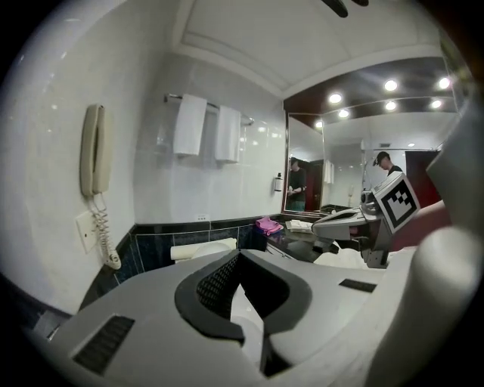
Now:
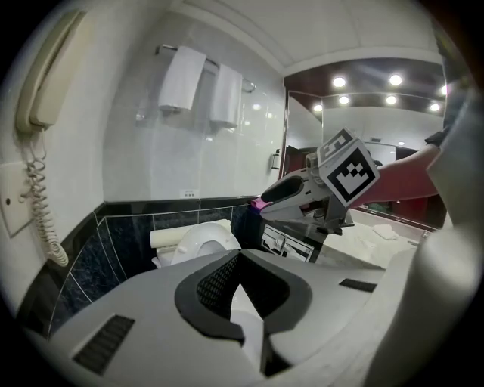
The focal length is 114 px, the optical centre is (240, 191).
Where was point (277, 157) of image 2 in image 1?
[279, 180]
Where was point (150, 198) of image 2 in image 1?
[171, 221]
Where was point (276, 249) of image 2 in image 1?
hidden
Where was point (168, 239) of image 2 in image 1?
[184, 253]
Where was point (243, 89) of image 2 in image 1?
[242, 124]
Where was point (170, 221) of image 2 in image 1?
[186, 239]
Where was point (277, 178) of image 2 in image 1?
[281, 200]
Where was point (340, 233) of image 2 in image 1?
[336, 252]
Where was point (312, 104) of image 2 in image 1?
[313, 121]
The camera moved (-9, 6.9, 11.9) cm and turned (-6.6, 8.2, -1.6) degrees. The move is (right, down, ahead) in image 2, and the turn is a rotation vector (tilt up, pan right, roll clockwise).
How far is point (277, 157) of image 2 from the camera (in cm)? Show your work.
In image 1: (279, 180)
Lens distortion: small
With the camera's turn undone = (279, 180) rotated by (6.6, -8.2, 1.6) degrees = (262, 168)
Disparity in x = 262 - 277 = -15 px
Pixels from centre = 262 - 240 = 22 px
Depth = (focal length * move right - pixels from centre * move ahead) / disparity = (114 * (-9) - 22 * 11.9) / (-15) = (-1026 - 261.8) / (-15) = -1287.8 / (-15) = 85.9 cm
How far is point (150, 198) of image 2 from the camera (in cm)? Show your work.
In image 1: (171, 221)
Lens distortion: too large to triangulate
Depth ~ 44.1 cm
